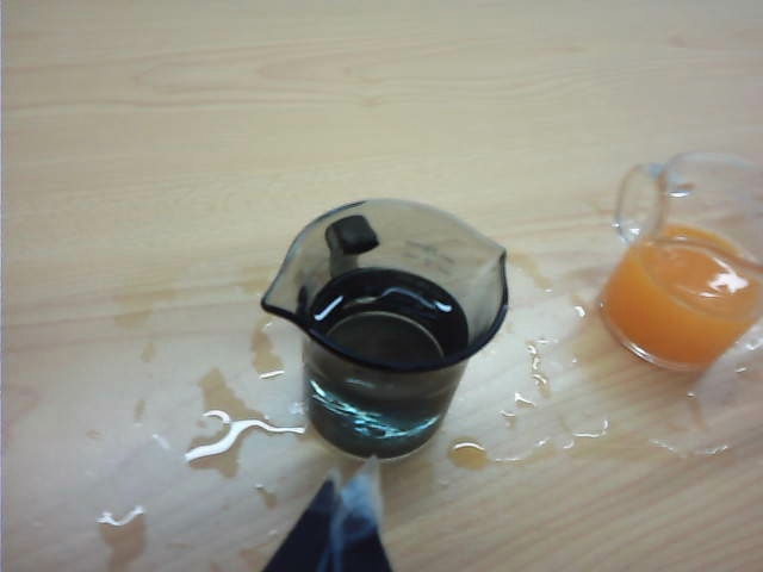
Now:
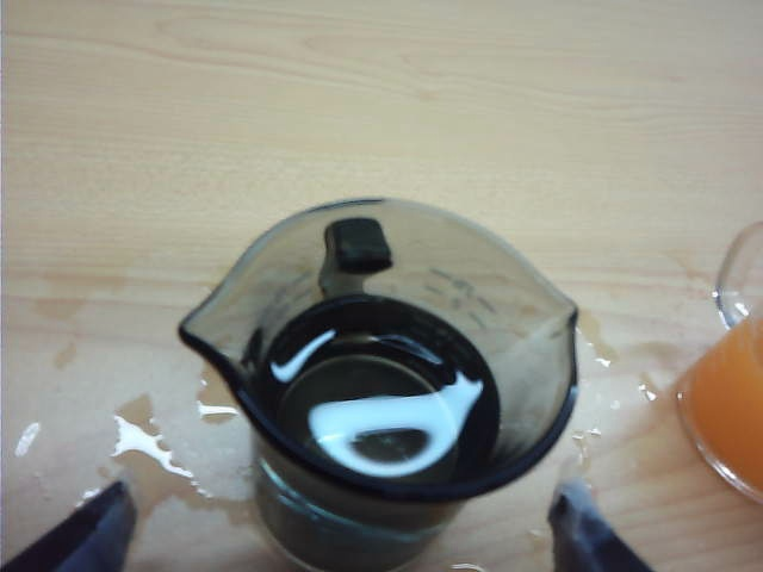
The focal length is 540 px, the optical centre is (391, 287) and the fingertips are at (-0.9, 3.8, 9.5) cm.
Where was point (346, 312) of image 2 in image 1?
[352, 282]
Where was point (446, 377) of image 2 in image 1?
[428, 314]
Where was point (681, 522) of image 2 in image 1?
[609, 389]
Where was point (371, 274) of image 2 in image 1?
[364, 253]
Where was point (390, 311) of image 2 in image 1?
[382, 277]
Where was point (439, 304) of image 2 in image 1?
[415, 265]
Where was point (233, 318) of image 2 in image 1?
[288, 292]
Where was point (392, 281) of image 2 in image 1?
[380, 256]
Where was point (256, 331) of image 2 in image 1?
[301, 301]
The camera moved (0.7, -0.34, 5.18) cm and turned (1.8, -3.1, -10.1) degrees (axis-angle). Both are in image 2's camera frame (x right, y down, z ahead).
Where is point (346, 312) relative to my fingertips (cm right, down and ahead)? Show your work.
In image 1: (352, 282)
Lens distortion: small
Corrected for the turn = (352, 282) rotated by (-1.8, 3.1, 10.1) degrees = (381, 295)
Disparity in x = 381 - 346 = 35 px
Pixels from centre = 381 - 391 = -10 px
Depth = (focal length * move right - pixels from centre * move ahead) / disparity = (540 * 0.7 - (-10) * 5.18) / 35 = (378 - (-51.8)) / 35 = 429.8 / 35 = 12.3 cm
Right of the camera = (x - centre x) * depth / focal length = (346 - 391) * 12.3 / 540 = -1.0 cm
Down from the camera = (y - centre y) * depth / focal length = (312 - 287) * 12.3 / 540 = 0.6 cm
From the fingertips = (right, down, depth) - fingertips = (-1.0, 0.6, 12.3) - (-0.9, 3.8, 9.5) = (-0.1, -3.2, 2.8) cm
If I closed now, would that point be between the fingertips? no
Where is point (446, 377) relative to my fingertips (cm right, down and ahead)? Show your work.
In image 1: (428, 314)
Lens distortion: small
Corrected for the turn = (428, 314) rotated by (-1.8, 3.1, 10.1) degrees = (451, 340)
Disparity in y = 340 - 377 = -37 px
Pixels from centre = 340 - 287 = 53 px
Depth = (focal length * move down - pixels from centre * move ahead) / disparity = (540 * (-0.34) - 53 * 5.18) / (-37) = (-183.6 - 274.54) / (-37) = -458.14 / (-37) = 12.4 cm
Right of the camera = (x - centre x) * depth / focal length = (446 - 391) * 12.4 / 540 = 1.3 cm
Down from the camera = (y - centre y) * depth / focal length = (377 - 287) * 12.4 / 540 = 2.1 cm
From the fingertips = (right, down, depth) - fingertips = (1.3, 2.1, 12.4) - (-0.9, 3.8, 9.5) = (2.2, -1.7, 2.9) cm
If I closed now, would that point be between the fingertips? no
